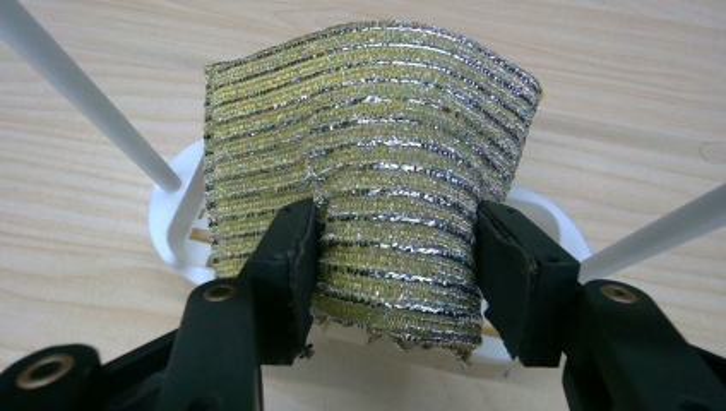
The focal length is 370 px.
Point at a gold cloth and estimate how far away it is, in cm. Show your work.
Location: (368, 119)
Edge pixels: (316, 317), (388, 22)
Size in pixels = √((388 - 316)² + (317 - 22)²) = 304 px
Actual size ≈ 8.3 cm
Distance = focal length · actual size / size in pixels = 370 · 8.3 / 304 = 10.1 cm
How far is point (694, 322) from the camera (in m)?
0.152
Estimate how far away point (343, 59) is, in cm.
10.5
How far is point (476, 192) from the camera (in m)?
0.099
